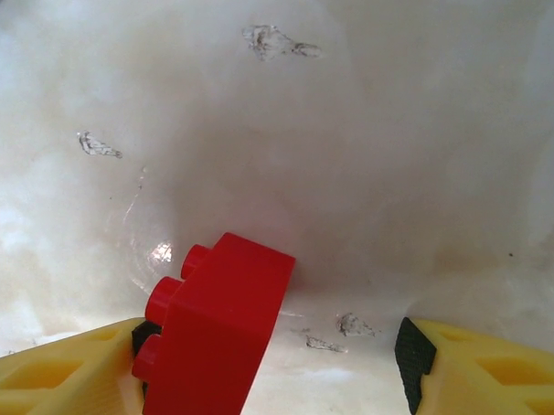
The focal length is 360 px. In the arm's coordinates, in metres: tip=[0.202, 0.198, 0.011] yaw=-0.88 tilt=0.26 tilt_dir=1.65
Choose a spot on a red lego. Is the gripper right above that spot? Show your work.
Red lego: pixel (217, 316)
Spot straight below the gripper: (281, 328)
Error right in the picture ≈ -0.007 m
Error up in the picture ≈ 0.020 m
Picture right, in the arm's axes = (cos(yaw), sin(yaw)) = (cos(-0.88), sin(-0.88)) = (0.637, -0.771)
Picture up, in the arm's axes = (-sin(yaw), cos(yaw)) = (0.771, 0.637)
Move = error right × picture right + error up × picture up = -0.007 × (0.637, -0.771) + 0.020 × (0.771, 0.637) = (0.011, 0.018) m
New position = tip + move = (0.202, 0.198) + (0.011, 0.018) = (0.213, 0.216) m
Length of the move = √(0.011² + 0.018²) = 0.021 m
Lined up (within 0.02 m)? 0.021 ≥ 0.02, so no
